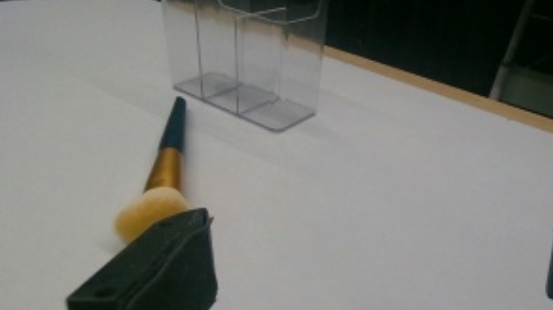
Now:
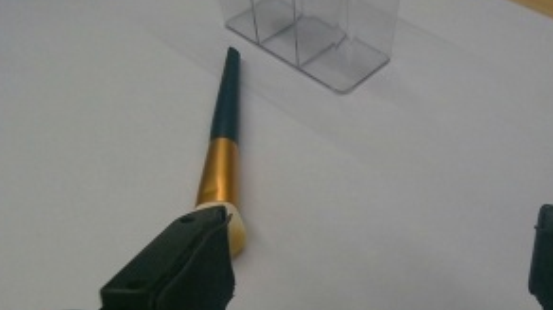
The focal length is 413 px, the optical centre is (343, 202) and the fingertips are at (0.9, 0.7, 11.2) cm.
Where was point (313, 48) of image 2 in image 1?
[251, 102]
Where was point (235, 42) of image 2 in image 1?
[183, 96]
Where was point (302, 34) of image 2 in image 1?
[242, 95]
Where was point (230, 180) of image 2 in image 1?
[176, 176]
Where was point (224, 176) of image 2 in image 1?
[171, 172]
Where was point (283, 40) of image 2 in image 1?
[225, 97]
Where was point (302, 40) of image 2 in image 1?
[242, 98]
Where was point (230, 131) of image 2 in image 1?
[177, 144]
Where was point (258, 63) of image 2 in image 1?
[202, 111]
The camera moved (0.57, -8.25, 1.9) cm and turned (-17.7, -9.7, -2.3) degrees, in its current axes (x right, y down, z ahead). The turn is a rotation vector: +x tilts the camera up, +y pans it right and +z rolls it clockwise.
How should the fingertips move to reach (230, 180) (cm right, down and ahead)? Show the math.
Same point in image 1: (176, 176)
Lens distortion: small
With the camera's turn undone = (176, 176) rotated by (17.7, 9.7, 2.3) degrees = (248, 40)
Parallax in y = 40 - 180 = -140 px
Pixels from centre = 40 - 202 = -162 px
Depth = (focal length * move down - pixels from centre * move ahead) / parallax = (413 * (-8.25) - (-162) * 1.9) / (-140) = (-3407.25 - (-307.8)) / (-140) = -3099.45 / (-140) = 22.1 cm
Right of the camera = (x - centre x) * depth / focal length = (230 - 343) * 22.1 / 413 = -6.0 cm
Down from the camera = (y - centre y) * depth / focal length = (180 - 202) * 22.1 / 413 = -1.2 cm
From the fingertips = (right, down, depth) - fingertips = (-6.0, -1.2, 22.1) - (0.9, 0.7, 11.2) = (-6.9, -1.9, 10.9) cm
Would closing now pinch that exact spot? no
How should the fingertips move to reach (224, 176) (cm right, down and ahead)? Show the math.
Same point in image 1: (171, 172)
Lens distortion: small
With the camera's turn undone = (171, 172) rotated by (17.7, 9.7, 2.3) degrees = (243, 36)
Parallax in y = 36 - 176 = -140 px
Pixels from centre = 36 - 202 = -166 px
Depth = (focal length * move down - pixels from centre * move ahead) / parallax = (413 * (-8.25) - (-166) * 1.9) / (-140) = (-3407.25 - (-315.4)) / (-140) = -3091.85 / (-140) = 22.1 cm
Right of the camera = (x - centre x) * depth / focal length = (224 - 343) * 22.1 / 413 = -6.4 cm
Down from the camera = (y - centre y) * depth / focal length = (176 - 202) * 22.1 / 413 = -1.4 cm
From the fingertips = (right, down, depth) - fingertips = (-6.4, -1.4, 22.1) - (0.9, 0.7, 11.2) = (-7.3, -2.1, 10.9) cm
Would closing now pinch that exact spot? no
